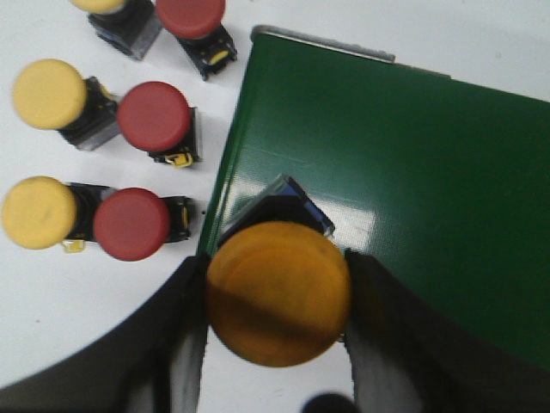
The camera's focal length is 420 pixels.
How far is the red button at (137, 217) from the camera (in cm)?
21.3
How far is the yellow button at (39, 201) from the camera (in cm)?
21.3
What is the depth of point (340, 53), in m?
0.23
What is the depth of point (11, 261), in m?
0.29
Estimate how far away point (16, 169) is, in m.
0.29
